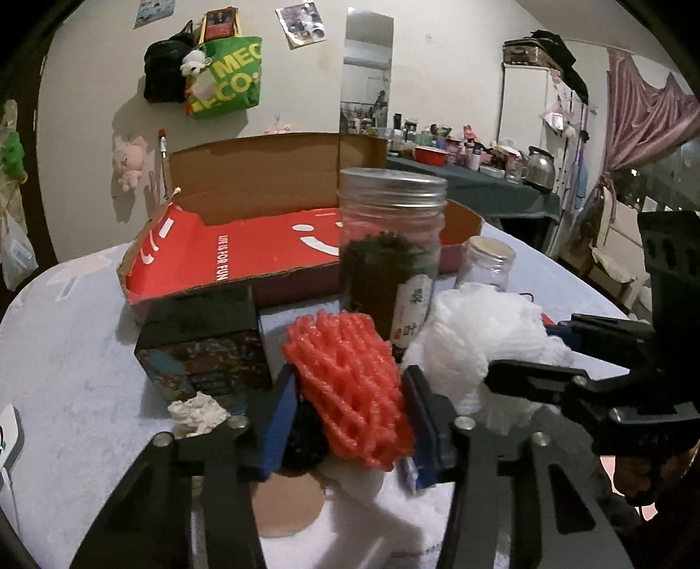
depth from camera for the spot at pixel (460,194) 36.8 in.
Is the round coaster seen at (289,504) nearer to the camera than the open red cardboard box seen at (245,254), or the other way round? The round coaster.
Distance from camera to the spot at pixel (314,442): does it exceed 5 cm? Yep.
